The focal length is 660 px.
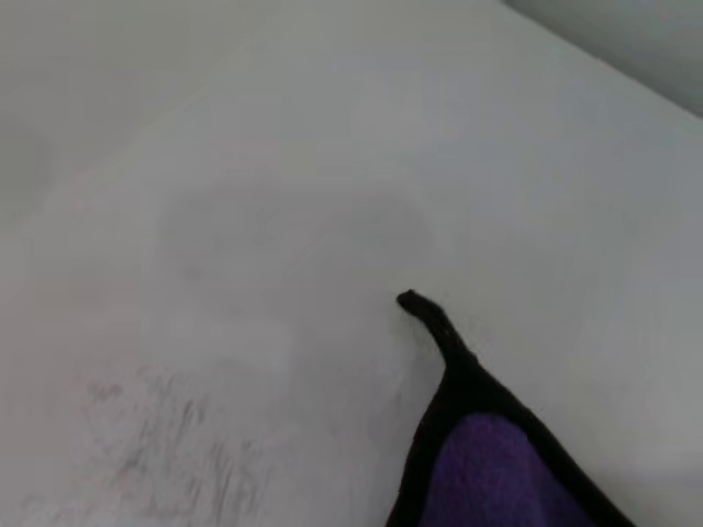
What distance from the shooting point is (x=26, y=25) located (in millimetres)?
343

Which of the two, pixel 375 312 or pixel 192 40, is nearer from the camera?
pixel 375 312

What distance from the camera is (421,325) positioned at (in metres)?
0.26

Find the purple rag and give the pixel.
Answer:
[493,472]

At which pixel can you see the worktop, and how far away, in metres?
(276, 133), 0.312 metres

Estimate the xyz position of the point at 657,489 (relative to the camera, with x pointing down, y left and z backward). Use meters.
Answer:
(0.078, -0.104, -0.234)

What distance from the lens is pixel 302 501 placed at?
0.23m

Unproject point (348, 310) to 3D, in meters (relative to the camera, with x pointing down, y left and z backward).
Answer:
(0.018, 0.004, -0.266)

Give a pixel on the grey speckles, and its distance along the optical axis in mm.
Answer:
(176, 440), 236 mm

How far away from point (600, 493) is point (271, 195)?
6.88 inches

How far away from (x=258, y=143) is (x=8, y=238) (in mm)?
113

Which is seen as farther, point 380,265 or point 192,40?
point 192,40

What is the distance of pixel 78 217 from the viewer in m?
0.28

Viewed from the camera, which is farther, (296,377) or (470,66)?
(470,66)

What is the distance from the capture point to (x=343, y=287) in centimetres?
27.1

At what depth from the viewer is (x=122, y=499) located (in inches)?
8.87

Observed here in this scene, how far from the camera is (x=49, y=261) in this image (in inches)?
10.70

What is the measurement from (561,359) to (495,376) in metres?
0.03

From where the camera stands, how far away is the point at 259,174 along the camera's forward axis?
0.982 ft

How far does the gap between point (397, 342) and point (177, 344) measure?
0.08 metres
